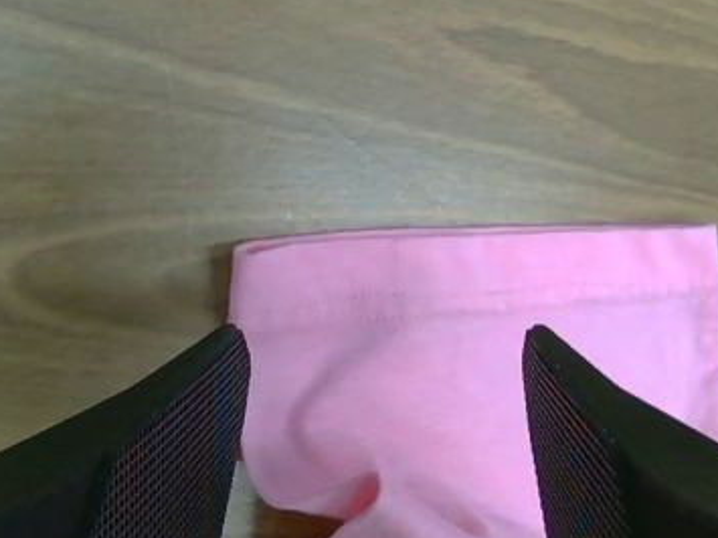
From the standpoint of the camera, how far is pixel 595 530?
0.297 feet

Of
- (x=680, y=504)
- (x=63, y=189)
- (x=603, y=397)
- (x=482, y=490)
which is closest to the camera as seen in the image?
(x=680, y=504)

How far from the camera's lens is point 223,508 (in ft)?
0.438

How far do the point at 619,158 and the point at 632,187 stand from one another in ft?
0.036

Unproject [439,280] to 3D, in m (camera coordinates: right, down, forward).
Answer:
(0.023, 0.003, 0.226)

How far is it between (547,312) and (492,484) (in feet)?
0.183

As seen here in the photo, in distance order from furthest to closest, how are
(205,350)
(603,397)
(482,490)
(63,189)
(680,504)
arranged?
(482,490) > (63,189) > (205,350) > (603,397) > (680,504)

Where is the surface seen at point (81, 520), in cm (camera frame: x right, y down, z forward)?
(-2.7, 2.4, 7.9)

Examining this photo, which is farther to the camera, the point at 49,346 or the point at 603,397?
the point at 49,346

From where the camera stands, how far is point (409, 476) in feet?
0.757

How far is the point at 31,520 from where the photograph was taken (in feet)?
0.229

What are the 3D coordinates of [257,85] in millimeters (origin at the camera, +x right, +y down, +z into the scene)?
(-25, -46, 200)

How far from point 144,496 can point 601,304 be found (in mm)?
189

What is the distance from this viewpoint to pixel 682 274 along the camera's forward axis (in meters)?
0.263

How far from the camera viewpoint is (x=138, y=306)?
19.4 cm

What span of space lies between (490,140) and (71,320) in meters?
0.124

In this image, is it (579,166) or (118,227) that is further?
(579,166)

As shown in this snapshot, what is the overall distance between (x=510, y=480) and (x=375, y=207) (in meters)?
0.098

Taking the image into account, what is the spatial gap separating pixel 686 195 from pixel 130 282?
0.607ft

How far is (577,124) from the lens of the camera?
243 mm

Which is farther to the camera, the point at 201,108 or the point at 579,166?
the point at 579,166

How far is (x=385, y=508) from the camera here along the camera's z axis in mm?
212

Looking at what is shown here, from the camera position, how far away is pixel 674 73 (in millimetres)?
257
